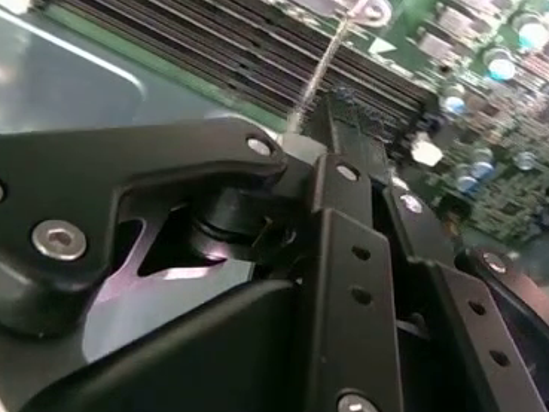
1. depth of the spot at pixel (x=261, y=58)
20.8 cm.
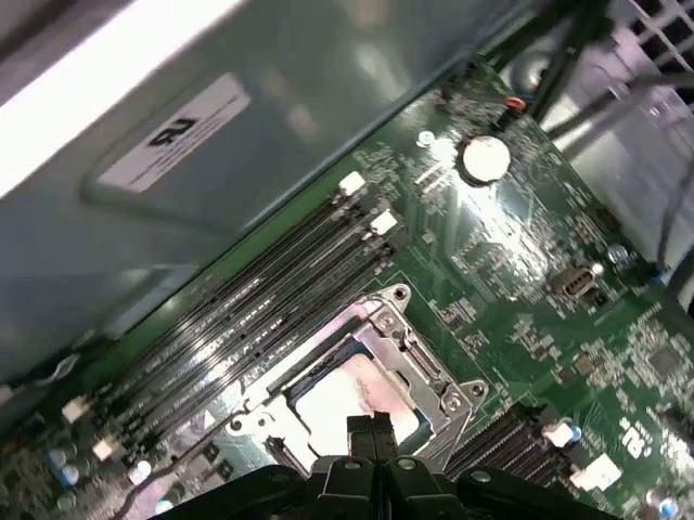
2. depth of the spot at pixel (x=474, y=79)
19.1 cm.
